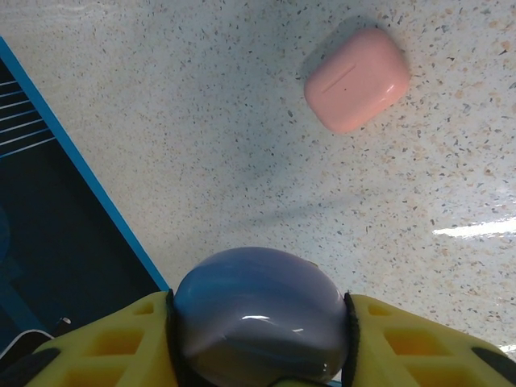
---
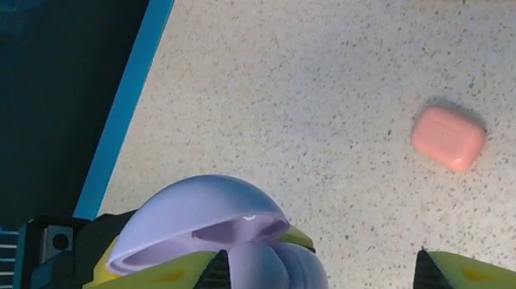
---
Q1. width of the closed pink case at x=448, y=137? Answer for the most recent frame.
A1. The real width of the closed pink case at x=448, y=137 is roughly 58 mm.

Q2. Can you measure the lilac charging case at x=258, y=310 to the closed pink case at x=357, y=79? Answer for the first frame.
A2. The closed pink case at x=357, y=79 lies at a distance from the lilac charging case at x=258, y=310 of about 149 mm.

